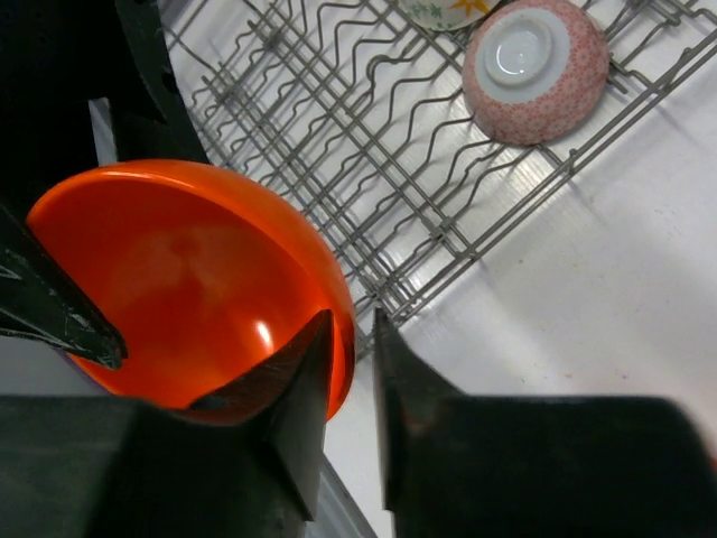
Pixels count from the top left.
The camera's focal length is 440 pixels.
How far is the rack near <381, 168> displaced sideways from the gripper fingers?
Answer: It comes to 1.7 cm to the right.
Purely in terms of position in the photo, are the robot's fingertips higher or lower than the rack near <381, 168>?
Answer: In the photo, the robot's fingertips appear lower than the rack near <381, 168>.
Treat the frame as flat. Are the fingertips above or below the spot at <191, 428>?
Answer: In the frame, the fingertips are above the spot at <191, 428>.
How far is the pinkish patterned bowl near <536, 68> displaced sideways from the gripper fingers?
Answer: It comes to 12.6 cm to the right.
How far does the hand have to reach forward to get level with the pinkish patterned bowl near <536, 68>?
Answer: Approximately 23.3 cm.
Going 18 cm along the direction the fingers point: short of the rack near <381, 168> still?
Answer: Yes
